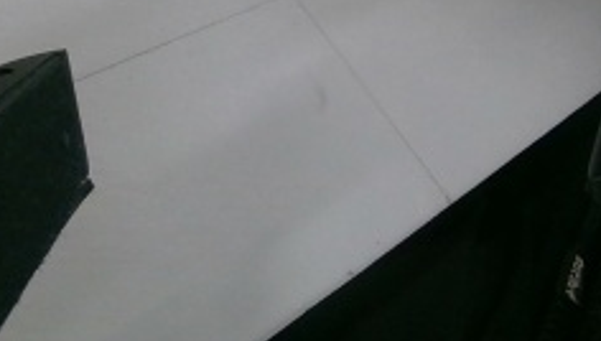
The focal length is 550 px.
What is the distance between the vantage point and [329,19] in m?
0.227

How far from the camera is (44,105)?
8.2 cm

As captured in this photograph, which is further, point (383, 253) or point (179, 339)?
point (383, 253)

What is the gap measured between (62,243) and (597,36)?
25.4 centimetres

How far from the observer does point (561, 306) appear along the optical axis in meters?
0.253

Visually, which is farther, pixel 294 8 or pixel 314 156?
pixel 294 8

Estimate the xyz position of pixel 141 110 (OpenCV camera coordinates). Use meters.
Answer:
(-0.055, -0.021, 0.191)

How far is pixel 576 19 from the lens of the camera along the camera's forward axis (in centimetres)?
26.7

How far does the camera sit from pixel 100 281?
6.63 inches

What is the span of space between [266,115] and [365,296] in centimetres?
7.4

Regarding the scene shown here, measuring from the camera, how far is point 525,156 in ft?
0.753

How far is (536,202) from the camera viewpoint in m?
0.247

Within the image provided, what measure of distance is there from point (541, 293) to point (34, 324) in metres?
0.212

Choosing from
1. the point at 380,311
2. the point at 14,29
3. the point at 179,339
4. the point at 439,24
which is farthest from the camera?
the point at 439,24

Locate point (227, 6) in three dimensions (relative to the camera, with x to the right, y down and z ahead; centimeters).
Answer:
(-2.9, -6.6, 21.7)

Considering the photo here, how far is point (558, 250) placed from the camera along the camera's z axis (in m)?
0.262

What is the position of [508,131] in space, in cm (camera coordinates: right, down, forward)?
(8.7, -1.7, 23.0)

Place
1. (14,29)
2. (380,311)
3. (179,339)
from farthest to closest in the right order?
(380,311)
(14,29)
(179,339)

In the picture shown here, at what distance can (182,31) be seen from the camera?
20.7 centimetres

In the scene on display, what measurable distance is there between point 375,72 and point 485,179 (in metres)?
0.061

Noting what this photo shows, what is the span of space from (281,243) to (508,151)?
0.104 m

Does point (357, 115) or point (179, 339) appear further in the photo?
point (357, 115)

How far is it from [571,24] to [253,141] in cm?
17.4
